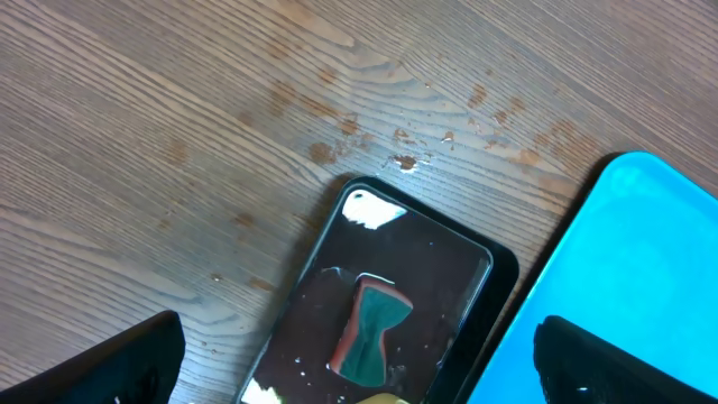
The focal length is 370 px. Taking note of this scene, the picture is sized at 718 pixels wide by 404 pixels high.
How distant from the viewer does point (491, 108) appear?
36.9 centimetres

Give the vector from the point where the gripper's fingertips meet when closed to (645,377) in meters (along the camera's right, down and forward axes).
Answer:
(0.051, -0.003, -0.032)

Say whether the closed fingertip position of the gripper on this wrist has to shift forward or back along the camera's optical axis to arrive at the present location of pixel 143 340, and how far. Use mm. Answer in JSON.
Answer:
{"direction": "back", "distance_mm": 18}

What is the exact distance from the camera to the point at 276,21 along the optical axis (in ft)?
1.103

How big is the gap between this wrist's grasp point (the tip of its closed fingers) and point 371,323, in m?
0.264

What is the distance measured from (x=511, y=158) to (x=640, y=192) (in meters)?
0.155

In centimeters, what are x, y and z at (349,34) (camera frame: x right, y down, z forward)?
(-1.0, -16.1, 34.6)

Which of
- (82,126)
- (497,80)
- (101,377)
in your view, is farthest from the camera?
(497,80)

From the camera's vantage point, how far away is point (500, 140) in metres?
0.373

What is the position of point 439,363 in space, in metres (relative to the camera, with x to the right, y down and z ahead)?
(0.081, 0.164, 0.372)

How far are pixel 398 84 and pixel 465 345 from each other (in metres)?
0.267

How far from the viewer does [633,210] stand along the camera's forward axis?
394 mm

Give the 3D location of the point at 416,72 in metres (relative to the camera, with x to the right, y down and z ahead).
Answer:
(0.055, -0.128, 0.357)

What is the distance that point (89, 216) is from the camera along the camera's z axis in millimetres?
323

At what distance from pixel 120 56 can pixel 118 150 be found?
0.083 m

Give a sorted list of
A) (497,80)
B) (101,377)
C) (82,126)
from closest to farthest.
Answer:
(101,377)
(82,126)
(497,80)

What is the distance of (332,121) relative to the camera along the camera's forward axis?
1.142 ft

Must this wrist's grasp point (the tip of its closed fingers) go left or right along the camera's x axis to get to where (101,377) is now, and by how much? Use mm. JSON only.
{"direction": "left", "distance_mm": 46}

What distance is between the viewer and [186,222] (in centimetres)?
33.5

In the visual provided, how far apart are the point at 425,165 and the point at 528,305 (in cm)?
18.5

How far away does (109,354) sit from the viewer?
6.9cm

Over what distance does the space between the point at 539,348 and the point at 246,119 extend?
1.011 ft

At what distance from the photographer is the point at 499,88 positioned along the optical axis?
36.9cm

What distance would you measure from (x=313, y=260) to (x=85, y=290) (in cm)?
20.6

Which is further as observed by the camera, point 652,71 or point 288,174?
point 652,71
